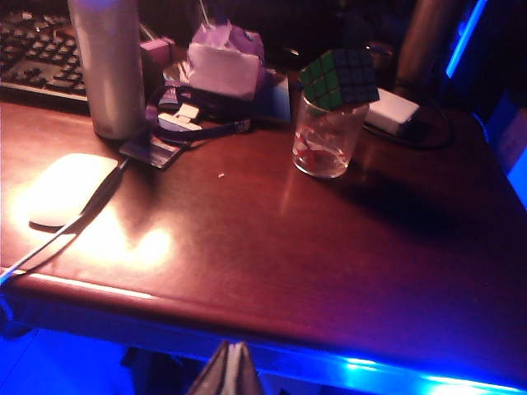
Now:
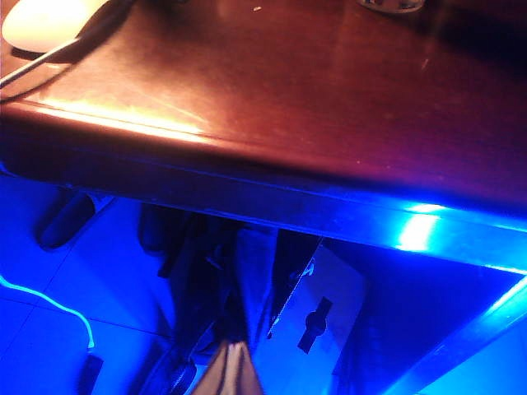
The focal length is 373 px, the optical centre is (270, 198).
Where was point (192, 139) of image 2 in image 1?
[167, 304]
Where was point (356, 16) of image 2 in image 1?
[296, 182]
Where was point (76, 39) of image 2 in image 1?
[80, 215]
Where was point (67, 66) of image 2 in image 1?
[73, 237]
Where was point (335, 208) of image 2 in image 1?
[273, 356]
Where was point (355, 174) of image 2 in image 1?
[285, 333]
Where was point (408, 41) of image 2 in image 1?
[332, 206]
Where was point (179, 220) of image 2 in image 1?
hidden
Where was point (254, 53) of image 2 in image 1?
[217, 219]
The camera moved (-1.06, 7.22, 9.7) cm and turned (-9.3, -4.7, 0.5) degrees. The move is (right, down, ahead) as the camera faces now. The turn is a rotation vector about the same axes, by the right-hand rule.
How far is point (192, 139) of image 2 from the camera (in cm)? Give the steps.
Same point in image 1: (167, 304)
Lens distortion: small
Without the rotation = (167, 304) rotated by (9.3, 4.7, -0.5) degrees = (203, 240)
Parallax in y = 240 − 139 = 101 px
Pixels from centre = 240 − 198 = 42 px
Depth = (focal length × move down − pixels from centre × move ahead) ÷ parallax = (373 × 7.22 − 42 × 9.7) ÷ 101 = (2693.06 − 407.4) ÷ 101 = 2285.66 ÷ 101 = 22.6 cm
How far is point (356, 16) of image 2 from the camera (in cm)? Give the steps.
Same point in image 1: (296, 182)
Lens distortion: small
Without the rotation = (296, 182) rotated by (9.3, 4.7, -0.5) degrees = (328, 120)
Parallax in y = 120 − 16 = 104 px
Pixels from centre = 120 − 198 = -78 px
Depth = (focal length × move down − pixels from centre × move ahead) ÷ parallax = (373 × 7.22 − (-78) × 9.7) ÷ 104 = (2693.06 − (-756.6)) ÷ 104 = 3449.66 ÷ 104 = 33.2 cm
